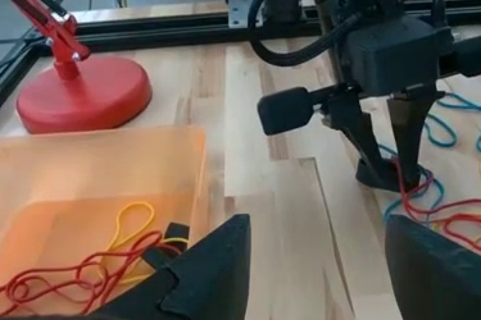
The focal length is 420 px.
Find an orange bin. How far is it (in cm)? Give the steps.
Location: (19, 211)
Edge pixels: (8, 138), (49, 267)
Span in pixels = sqrt((49 - 8)**2 + (267 - 138)**2) = 135 px
True span ~ 11.2 cm
Depth = focal length * true span / span in pixels = 420 * 11.2 / 135 = 34.8 cm
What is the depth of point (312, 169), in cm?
39.0
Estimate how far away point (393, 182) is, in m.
0.343
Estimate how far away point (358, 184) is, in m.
0.373
